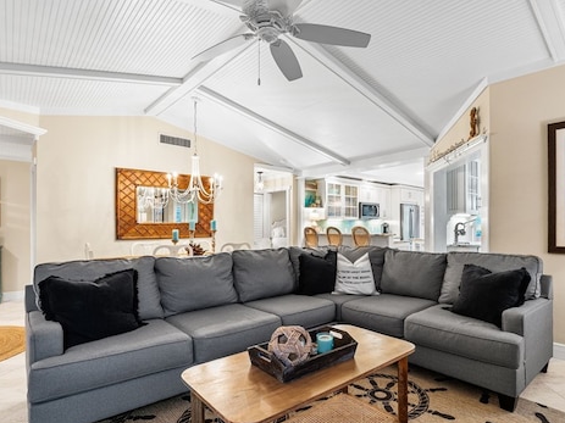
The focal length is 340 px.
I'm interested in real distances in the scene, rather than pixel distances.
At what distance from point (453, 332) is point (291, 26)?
235 centimetres

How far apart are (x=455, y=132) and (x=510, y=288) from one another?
2.69m

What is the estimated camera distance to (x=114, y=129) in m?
5.81

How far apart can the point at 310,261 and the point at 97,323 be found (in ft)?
6.20

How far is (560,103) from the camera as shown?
9.12 ft

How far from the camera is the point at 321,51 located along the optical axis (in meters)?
3.53

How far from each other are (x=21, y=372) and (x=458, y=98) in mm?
5026

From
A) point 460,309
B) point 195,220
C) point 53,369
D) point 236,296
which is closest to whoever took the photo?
point 53,369

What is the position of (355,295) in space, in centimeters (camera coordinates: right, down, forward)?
(74, 84, 331)

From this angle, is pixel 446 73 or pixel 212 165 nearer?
pixel 446 73

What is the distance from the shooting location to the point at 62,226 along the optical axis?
5391 millimetres

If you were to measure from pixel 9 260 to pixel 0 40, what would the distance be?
4025 mm

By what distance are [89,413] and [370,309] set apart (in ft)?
6.60

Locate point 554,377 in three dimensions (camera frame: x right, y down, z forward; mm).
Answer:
(2122, 1296, 2405)

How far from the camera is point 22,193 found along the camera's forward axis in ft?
20.7

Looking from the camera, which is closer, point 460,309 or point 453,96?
point 460,309

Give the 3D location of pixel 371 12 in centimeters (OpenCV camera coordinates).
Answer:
(75, -165, 281)

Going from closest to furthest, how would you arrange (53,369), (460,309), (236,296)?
(53,369) < (460,309) < (236,296)

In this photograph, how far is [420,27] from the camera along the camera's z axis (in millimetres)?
2835

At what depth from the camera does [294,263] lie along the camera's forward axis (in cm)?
364

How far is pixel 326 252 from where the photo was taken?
373 centimetres

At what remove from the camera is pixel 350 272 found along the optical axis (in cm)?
342
